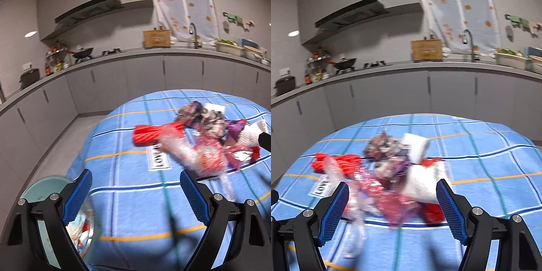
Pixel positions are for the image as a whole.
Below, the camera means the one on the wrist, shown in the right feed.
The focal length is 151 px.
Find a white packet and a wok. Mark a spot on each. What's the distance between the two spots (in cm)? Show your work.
White packet: at (416, 146), depth ≈ 26.7 cm
Wok: at (344, 63), depth ≈ 159.2 cm
Difference across the image ≈ 116.1 cm
Depth difference = 159.2 - 26.7 = 132.5 cm
Total distance = √(difference across the image² + depth difference²) = √(116.1² + 132.5²) = 176.2 cm
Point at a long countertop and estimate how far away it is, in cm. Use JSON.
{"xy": [466, 67], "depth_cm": 104.5}
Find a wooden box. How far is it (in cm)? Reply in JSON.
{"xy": [426, 49], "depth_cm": 144.1}
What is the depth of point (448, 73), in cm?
113.2
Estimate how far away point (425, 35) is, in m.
1.428
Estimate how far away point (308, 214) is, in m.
0.071
